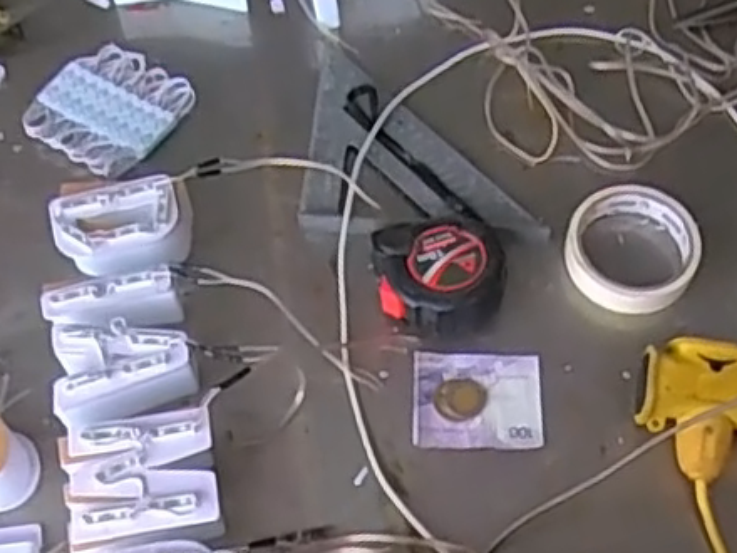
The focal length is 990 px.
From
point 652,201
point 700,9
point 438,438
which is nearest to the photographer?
point 438,438

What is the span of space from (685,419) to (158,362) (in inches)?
12.83

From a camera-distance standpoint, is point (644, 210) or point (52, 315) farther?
point (644, 210)

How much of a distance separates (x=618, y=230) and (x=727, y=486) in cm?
20.1

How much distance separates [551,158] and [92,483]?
404 millimetres

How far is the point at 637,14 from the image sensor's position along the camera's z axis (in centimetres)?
83.6

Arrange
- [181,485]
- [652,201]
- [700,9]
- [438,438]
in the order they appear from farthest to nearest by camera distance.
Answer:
[700,9] > [652,201] > [438,438] > [181,485]

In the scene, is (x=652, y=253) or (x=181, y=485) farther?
(x=652, y=253)

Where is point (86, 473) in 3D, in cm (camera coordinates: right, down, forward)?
(-16.3, 11.4, 58.0)

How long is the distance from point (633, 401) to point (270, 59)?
395 millimetres

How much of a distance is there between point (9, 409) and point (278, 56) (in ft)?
1.133

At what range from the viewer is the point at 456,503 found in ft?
2.005

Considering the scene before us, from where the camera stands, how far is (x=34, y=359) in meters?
0.675

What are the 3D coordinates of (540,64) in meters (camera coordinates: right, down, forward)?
(0.135, -0.167, 0.778)

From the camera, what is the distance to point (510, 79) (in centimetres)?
78.3

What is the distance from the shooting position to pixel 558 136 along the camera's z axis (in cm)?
75.5

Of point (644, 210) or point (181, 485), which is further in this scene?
point (644, 210)

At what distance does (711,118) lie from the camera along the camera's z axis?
745 mm

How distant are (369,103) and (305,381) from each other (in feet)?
0.792

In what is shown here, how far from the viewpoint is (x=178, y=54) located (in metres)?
0.813

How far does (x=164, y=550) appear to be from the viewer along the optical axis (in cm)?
55.9

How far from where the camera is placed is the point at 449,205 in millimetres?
714

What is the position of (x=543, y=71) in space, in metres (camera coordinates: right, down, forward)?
(0.137, -0.161, 0.775)
